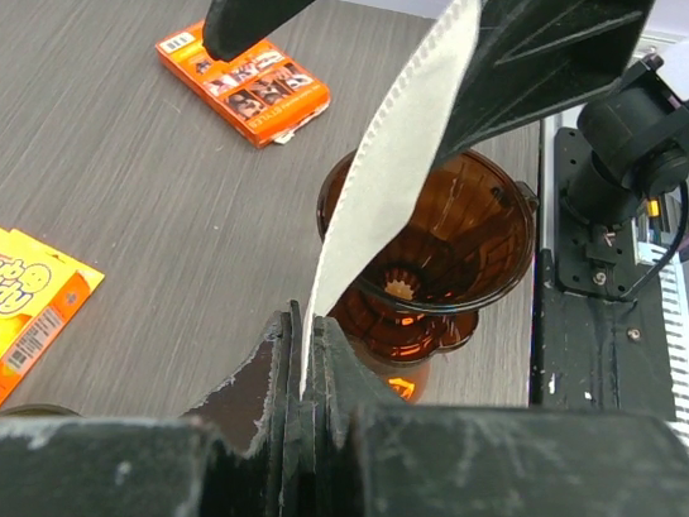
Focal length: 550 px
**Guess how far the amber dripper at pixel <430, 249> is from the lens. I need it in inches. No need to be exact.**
It's about 13 inches away.

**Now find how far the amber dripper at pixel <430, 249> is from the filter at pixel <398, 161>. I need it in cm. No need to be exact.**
My estimate is 21 centimeters.

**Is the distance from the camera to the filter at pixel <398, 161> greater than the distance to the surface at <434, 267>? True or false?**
false

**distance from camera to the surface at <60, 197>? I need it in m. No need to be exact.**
Estimated at 0.50 meters.

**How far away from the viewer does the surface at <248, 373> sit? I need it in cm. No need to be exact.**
10 centimeters or so.

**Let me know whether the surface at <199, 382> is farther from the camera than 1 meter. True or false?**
false

